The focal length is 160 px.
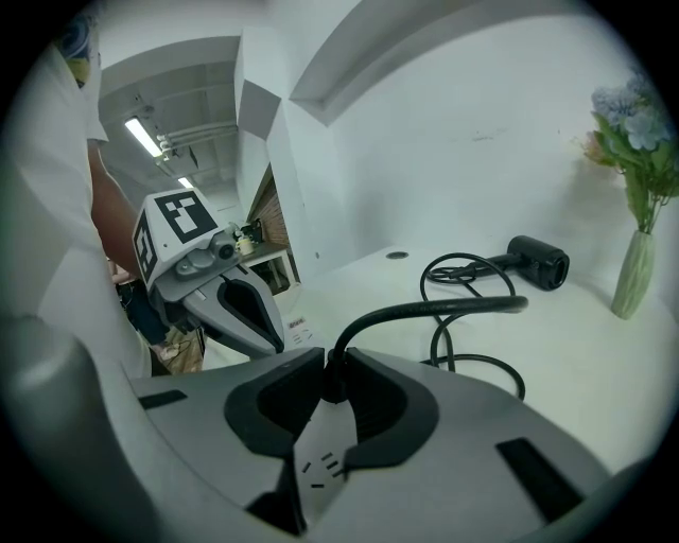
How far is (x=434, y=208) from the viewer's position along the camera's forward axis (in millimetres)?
409

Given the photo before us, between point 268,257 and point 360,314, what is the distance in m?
1.202

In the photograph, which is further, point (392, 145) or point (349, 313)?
point (392, 145)

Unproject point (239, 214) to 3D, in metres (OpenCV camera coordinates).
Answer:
(-3.137, -1.693, 4.392)

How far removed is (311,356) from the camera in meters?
0.094

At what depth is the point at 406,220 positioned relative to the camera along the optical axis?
0.501m

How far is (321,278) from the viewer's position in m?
0.431

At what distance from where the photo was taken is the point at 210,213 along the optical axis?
0.142 metres

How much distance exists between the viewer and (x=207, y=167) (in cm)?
325.1

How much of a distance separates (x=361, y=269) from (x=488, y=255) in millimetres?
343

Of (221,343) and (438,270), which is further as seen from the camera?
(438,270)

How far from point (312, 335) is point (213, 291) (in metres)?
0.121

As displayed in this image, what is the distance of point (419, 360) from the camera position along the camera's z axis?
148 millimetres

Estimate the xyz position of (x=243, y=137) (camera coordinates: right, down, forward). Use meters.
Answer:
(-1.418, -1.942, 1.752)

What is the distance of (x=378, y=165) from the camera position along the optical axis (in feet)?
1.664

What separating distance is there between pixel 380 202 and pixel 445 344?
530 mm

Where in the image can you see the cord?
[451,305]

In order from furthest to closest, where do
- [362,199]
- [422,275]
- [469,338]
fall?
[362,199], [422,275], [469,338]
